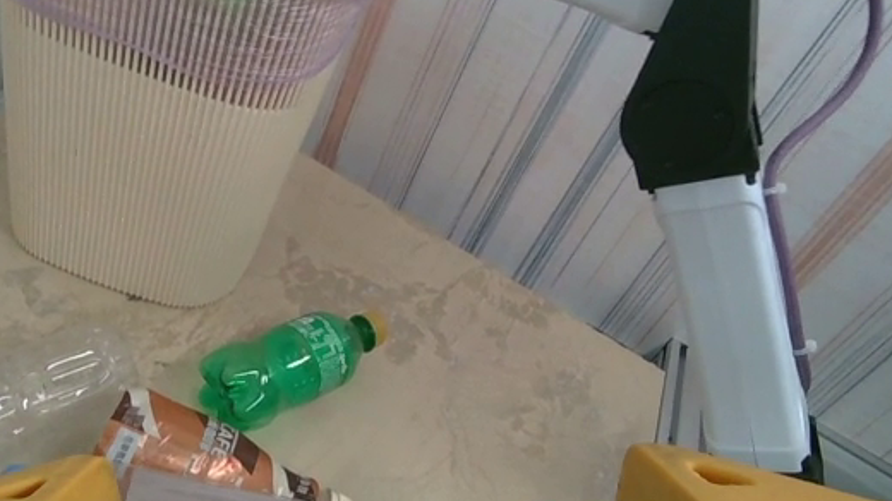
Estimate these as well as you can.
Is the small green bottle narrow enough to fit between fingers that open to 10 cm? Yep.
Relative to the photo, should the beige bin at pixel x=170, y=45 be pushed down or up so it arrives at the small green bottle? down
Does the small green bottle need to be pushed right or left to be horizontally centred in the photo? right
